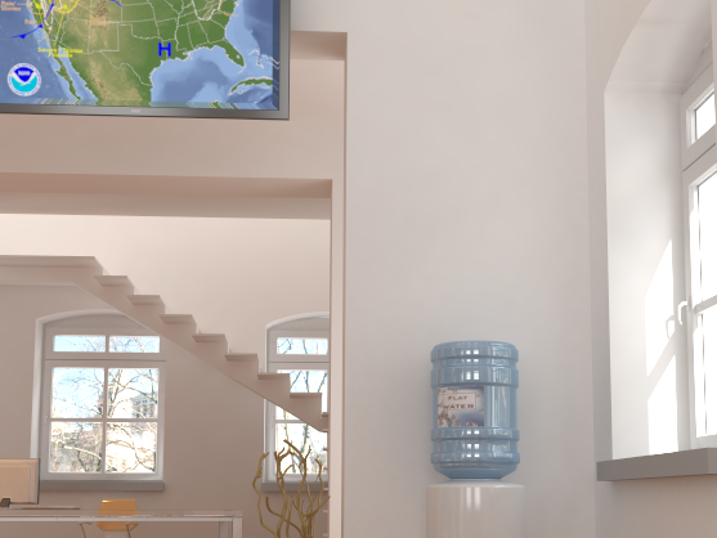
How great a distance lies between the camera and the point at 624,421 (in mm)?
4795

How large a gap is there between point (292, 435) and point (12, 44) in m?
8.81

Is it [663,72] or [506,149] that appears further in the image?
[506,149]

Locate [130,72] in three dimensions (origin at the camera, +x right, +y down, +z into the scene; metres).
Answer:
(-1.02, -0.87, 5.20)

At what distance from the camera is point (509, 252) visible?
5231 mm

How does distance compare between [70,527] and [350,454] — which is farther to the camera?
[70,527]

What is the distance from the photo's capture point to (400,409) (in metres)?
5.06

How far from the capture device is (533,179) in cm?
531

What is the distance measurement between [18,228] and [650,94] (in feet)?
26.5

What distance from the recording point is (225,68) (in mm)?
5218

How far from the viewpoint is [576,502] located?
5017mm

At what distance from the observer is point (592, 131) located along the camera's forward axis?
5.26 metres

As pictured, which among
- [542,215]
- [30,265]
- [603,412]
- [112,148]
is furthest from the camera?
[30,265]

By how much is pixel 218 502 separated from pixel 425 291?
662cm

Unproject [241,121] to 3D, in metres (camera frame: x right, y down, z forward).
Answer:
(-0.79, -0.99, 7.85)

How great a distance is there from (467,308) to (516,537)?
110 centimetres

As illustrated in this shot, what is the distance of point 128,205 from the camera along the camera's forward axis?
1009 cm

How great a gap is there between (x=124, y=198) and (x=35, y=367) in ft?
8.27

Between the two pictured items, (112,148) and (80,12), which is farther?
(112,148)

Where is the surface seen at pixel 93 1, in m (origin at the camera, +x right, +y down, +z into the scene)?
(-1.17, -1.18, 5.17)

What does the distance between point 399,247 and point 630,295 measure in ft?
3.44

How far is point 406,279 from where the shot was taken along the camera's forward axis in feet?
17.0

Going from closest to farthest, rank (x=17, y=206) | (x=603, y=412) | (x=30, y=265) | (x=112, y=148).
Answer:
(x=603, y=412) < (x=112, y=148) < (x=17, y=206) < (x=30, y=265)
